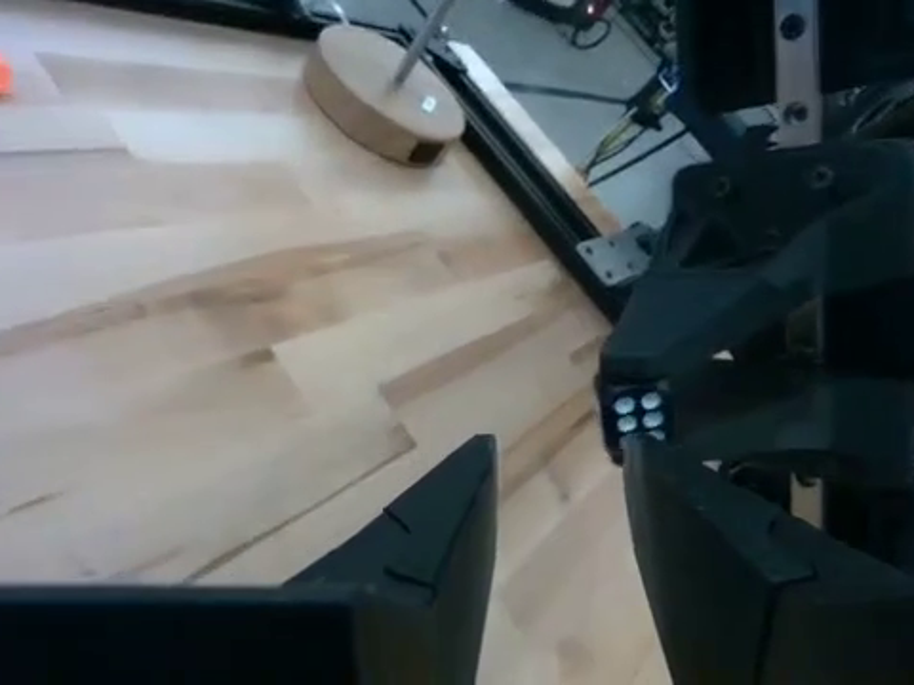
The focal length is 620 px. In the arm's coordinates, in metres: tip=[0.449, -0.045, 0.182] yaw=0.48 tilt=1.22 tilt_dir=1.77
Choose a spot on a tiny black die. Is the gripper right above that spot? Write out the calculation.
Tiny black die: pixel (638, 413)
Going straight down, the gripper lands: below the image
Gap right in the image ~ 0.010 m
Gap up in the image ~ 0.008 m
Image right, in the arm's axes = (cos(yaw), sin(yaw)) = (cos(0.48), sin(0.48)) = (0.887, 0.462)
Image up, in the arm's axes = (-sin(yaw), cos(yaw)) = (-0.462, 0.887)
Move = gap right * image right + gap up * image up = 0.010 * (0.887, 0.462) + 0.008 * (-0.462, 0.887) = (0.005, 0.012) m
Goal = tip + move = (0.449, -0.045) + (0.005, 0.012) = (0.454, -0.033) m
Length of the move = sqrt(0.005**2 + 0.012**2) = 0.013 m
Lined up (within 0.02 m)? 0.013 < 0.02, so yes
